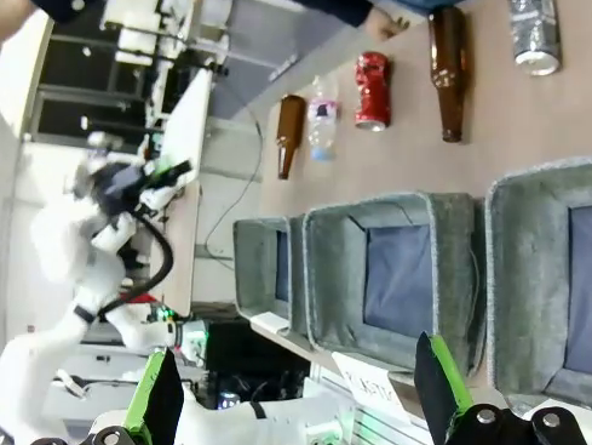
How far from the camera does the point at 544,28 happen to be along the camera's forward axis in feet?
1.334

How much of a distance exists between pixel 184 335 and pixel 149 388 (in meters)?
1.926

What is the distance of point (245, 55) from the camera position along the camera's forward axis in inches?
166.64

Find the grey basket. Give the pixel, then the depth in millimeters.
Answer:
(517, 280), 396 millimeters

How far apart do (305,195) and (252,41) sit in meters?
3.590

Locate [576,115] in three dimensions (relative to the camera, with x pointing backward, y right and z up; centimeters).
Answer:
(-40.1, 30.2, 11.9)

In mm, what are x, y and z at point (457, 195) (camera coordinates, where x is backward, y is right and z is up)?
(-483, 184, 32)

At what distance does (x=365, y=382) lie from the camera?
0.579 meters

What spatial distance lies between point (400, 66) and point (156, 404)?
2.273ft

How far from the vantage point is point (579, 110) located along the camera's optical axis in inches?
15.66

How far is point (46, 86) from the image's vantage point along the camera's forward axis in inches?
197.53

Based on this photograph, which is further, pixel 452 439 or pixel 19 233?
pixel 19 233

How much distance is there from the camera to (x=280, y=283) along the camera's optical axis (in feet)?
3.309

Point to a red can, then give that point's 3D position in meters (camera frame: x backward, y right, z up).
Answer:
(372,87), at (-0.701, 0.126, 0.222)

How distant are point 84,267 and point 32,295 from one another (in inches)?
194.75

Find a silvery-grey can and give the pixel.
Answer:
[532,24]

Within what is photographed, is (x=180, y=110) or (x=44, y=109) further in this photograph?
(x=44, y=109)

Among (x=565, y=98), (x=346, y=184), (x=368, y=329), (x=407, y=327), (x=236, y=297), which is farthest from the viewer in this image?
(x=236, y=297)

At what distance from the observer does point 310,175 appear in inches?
37.34

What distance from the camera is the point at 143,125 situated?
5.560 metres
